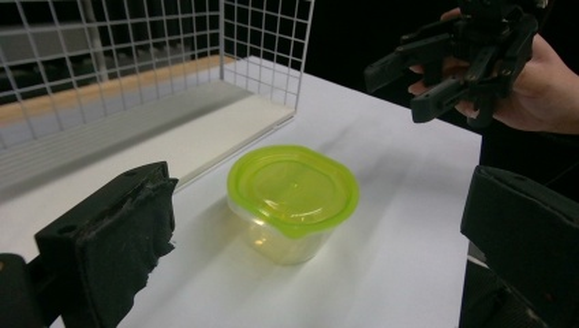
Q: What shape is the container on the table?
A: It is roughly round.
Q: Can you tell how far the lime-green lid at (292, 198) is from the camera? No need to be exact.
A: Around 9 inches.
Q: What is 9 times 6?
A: 54.
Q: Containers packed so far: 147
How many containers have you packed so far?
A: I have packed 147 containers so far.
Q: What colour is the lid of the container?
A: Lime green.
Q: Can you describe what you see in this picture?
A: A lidded plastic container sits on a white table beside a wire grid, with black gripper jaws at the edges and a hand holding another black gripper at the upper right.
